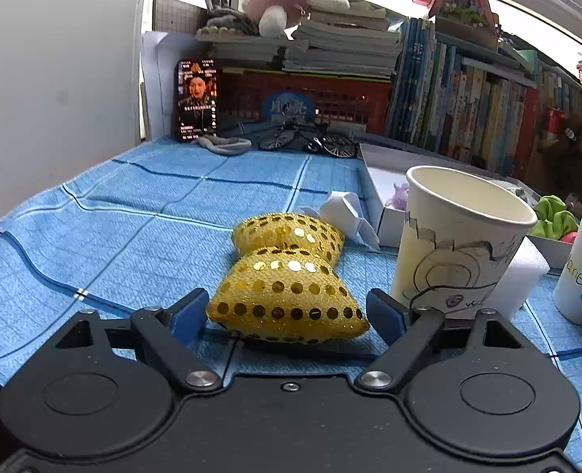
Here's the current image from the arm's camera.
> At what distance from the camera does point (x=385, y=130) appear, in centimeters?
Around 55.1 centimeters.
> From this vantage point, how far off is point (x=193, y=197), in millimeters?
295 millimeters or so.
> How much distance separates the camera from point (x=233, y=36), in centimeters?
Somewhere near 44.6 centimeters.
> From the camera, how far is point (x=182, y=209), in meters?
About 0.268 meters.
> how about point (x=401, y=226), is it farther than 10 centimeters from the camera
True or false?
True
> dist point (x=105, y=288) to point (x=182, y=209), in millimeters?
Straight line: 118 millimeters.
